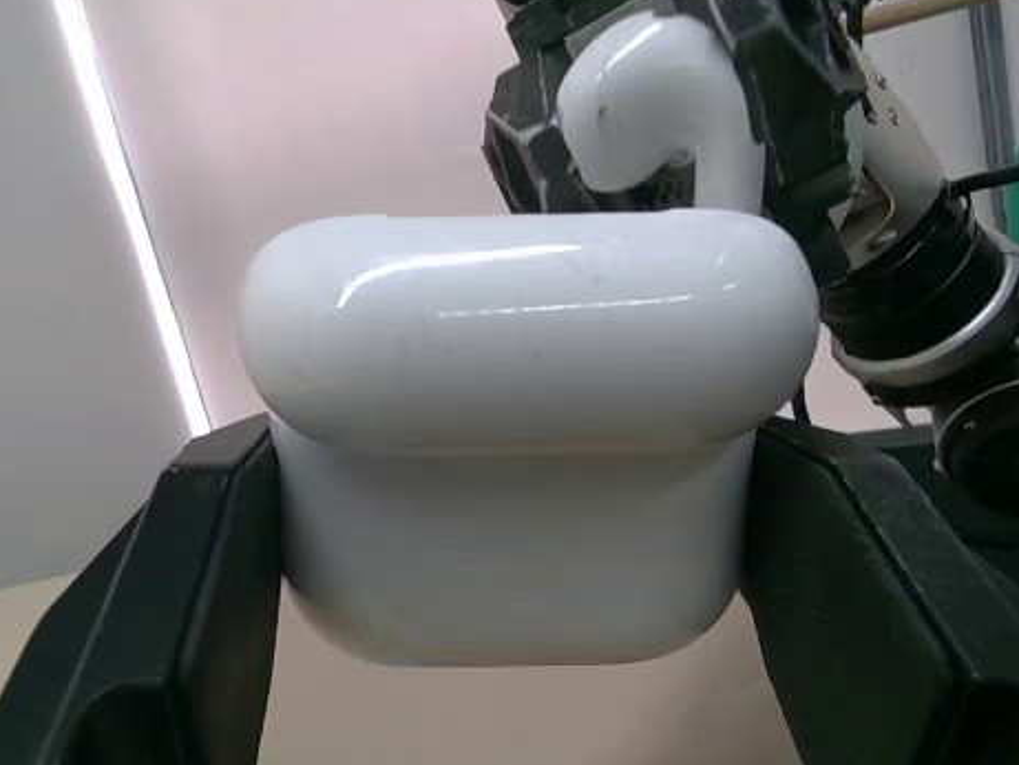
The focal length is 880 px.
1. What's the grasp width for the earbud, in m? Round it.
0.03 metres.
2. Which of the earbud and the white case is at the front, depth-wise?
The white case.
